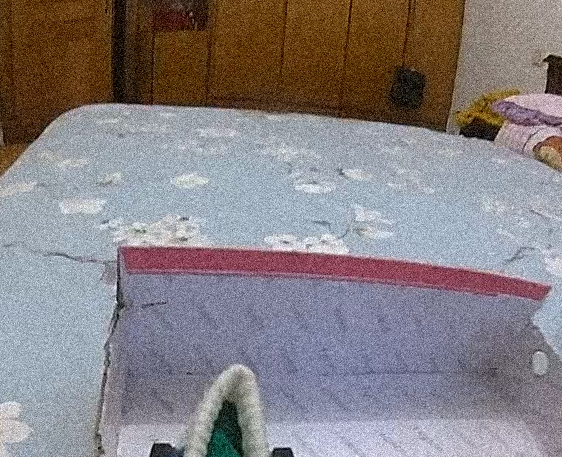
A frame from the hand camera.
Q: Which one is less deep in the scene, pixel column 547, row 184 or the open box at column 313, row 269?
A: the open box at column 313, row 269
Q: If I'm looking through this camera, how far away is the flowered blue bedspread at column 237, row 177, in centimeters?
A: about 67.8 cm
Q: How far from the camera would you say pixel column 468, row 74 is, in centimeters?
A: about 285.1 cm
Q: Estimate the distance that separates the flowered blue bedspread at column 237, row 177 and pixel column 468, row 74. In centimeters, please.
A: about 273.4 cm
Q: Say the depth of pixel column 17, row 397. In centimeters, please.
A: about 23.1 cm
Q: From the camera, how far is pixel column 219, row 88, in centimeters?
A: about 273.0 cm
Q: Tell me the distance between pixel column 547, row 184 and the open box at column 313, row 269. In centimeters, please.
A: about 106.7 cm
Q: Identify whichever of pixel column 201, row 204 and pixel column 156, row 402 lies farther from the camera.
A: pixel column 201, row 204
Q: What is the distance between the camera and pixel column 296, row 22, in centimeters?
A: about 264.8 cm
